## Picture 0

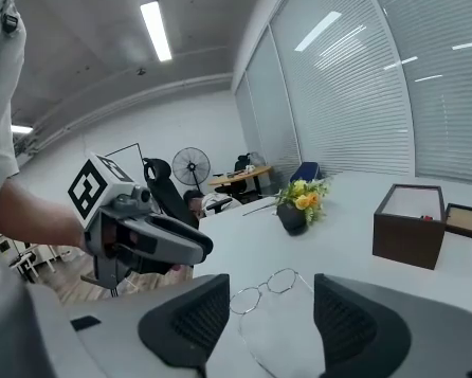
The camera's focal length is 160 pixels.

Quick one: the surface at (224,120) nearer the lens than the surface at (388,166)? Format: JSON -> {"result": false}
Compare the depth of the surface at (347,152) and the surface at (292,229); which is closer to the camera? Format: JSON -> {"result": "surface at (292,229)"}
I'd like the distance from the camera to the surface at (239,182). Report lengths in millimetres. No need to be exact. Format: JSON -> {"result_mm": 2660}
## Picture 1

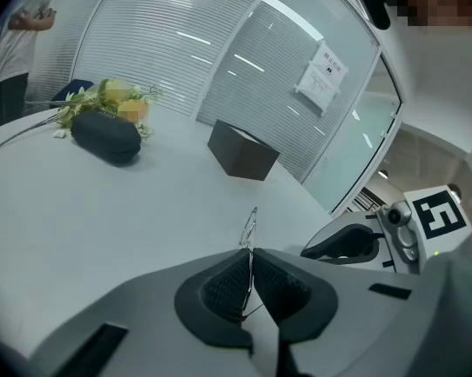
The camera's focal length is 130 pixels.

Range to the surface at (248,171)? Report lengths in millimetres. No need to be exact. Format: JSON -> {"result_mm": 334}
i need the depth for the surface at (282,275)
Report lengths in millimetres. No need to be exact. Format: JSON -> {"result_mm": 68}
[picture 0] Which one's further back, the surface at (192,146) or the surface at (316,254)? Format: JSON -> {"result": "surface at (192,146)"}
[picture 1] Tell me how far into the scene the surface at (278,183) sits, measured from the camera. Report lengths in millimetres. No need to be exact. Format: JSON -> {"result_mm": 426}
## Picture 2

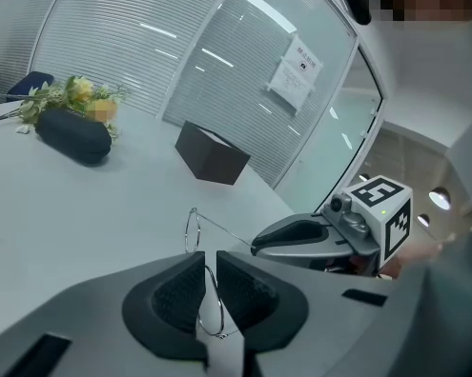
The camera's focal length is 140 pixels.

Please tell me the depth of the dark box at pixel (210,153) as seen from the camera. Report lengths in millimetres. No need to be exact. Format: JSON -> {"result_mm": 305}
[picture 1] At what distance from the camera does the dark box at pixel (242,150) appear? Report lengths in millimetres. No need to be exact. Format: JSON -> {"result_mm": 287}
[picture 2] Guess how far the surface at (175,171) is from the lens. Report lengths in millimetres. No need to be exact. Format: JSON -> {"result_mm": 299}
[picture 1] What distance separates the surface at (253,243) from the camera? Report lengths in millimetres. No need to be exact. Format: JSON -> {"result_mm": 173}
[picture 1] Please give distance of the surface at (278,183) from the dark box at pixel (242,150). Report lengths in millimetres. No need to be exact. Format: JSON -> {"result_mm": 202}
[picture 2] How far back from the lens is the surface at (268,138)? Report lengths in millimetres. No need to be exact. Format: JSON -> {"result_mm": 1070}
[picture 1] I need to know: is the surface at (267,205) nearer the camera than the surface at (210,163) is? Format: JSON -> {"result": true}
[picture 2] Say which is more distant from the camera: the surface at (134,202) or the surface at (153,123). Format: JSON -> {"result": "surface at (153,123)"}
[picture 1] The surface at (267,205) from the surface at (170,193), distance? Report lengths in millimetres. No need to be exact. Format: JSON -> {"result_mm": 190}
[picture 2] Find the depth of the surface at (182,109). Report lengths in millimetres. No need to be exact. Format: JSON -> {"result_mm": 759}
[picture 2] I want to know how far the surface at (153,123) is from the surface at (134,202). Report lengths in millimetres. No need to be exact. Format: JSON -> {"result_mm": 566}
